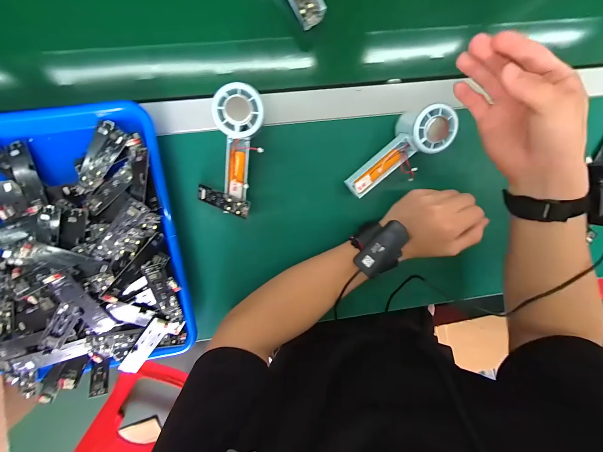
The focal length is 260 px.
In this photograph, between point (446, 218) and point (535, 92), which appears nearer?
point (535, 92)

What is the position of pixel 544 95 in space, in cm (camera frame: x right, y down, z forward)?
(22.1, -11.9, 23.6)

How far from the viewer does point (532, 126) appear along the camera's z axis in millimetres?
250

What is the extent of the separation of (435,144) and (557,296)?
24.8 centimetres

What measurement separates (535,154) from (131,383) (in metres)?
1.232

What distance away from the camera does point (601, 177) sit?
26.7 cm

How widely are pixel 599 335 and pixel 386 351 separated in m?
0.242

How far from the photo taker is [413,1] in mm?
823

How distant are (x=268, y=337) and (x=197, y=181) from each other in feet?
0.718

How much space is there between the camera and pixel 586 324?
1.022ft

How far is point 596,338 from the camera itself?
30.5cm

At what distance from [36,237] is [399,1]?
1075mm

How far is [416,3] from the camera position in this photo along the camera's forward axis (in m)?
0.826

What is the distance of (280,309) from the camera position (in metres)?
0.306

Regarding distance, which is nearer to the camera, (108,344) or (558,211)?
(558,211)

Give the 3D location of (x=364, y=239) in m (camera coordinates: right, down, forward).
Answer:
(0.087, 0.018, 0.357)

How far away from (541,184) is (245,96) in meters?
0.333

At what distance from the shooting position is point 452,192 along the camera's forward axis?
0.338 meters

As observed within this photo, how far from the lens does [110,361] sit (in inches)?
13.24

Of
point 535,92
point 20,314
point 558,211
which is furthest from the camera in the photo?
point 20,314

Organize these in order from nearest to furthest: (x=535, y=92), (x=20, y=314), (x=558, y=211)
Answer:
(x=535, y=92) < (x=558, y=211) < (x=20, y=314)

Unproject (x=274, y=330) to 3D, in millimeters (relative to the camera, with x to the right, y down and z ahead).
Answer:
(-31, 120, 298)
